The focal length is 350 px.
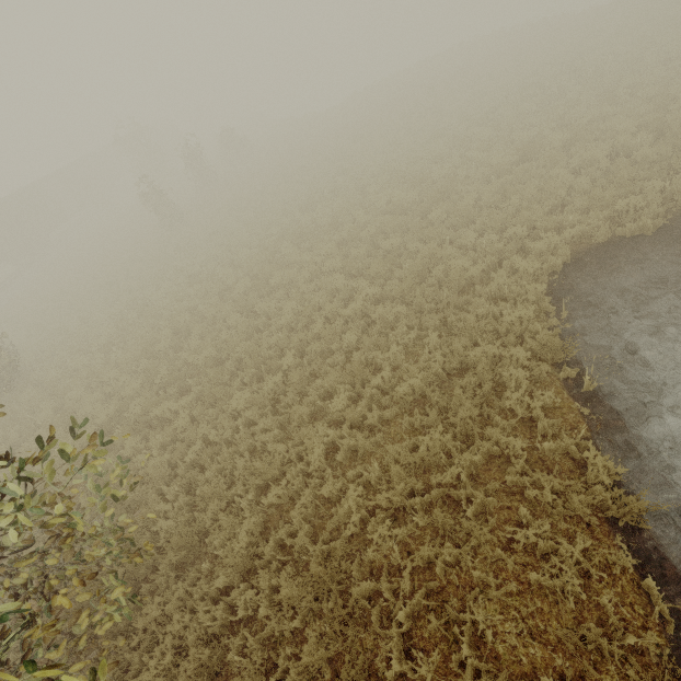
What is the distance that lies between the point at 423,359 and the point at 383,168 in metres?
12.3

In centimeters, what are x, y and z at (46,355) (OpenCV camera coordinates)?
(-1295, 66, 1551)

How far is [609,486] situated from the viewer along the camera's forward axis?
4634mm

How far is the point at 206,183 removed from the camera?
2744cm

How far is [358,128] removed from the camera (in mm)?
25017

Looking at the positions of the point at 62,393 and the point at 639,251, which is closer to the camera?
the point at 639,251

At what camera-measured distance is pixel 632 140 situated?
34.7ft

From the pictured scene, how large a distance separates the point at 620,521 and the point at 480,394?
8.23 feet

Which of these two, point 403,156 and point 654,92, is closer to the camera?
point 654,92

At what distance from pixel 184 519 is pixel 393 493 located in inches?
167

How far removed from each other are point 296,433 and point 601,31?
1083 inches

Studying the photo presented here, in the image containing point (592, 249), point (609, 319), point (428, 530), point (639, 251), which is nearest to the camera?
point (428, 530)

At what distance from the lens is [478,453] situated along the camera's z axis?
19.5ft

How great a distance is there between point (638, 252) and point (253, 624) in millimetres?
10594

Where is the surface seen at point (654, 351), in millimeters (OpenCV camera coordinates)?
(5603, 208, 6221)

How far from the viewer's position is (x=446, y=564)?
4.99 metres

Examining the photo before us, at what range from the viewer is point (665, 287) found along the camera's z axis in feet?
23.1

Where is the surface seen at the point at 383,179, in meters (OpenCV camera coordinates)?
(1.92, -7.14, 15.58)

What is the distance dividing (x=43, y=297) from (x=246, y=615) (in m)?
24.7

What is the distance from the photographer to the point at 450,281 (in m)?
8.96

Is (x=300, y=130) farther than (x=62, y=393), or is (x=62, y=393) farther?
(x=300, y=130)

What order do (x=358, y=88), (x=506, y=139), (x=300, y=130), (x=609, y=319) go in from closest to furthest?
1. (x=609, y=319)
2. (x=506, y=139)
3. (x=300, y=130)
4. (x=358, y=88)

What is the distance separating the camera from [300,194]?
1905 cm
